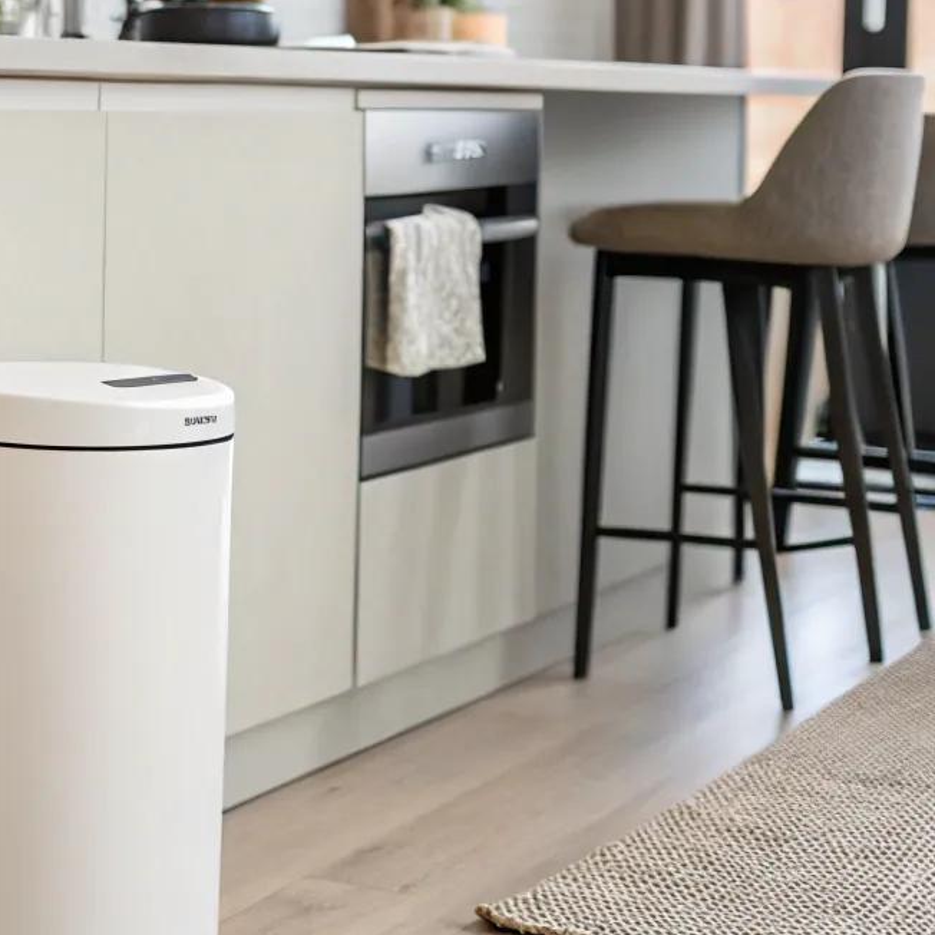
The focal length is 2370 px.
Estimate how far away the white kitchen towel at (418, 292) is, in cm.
325.6
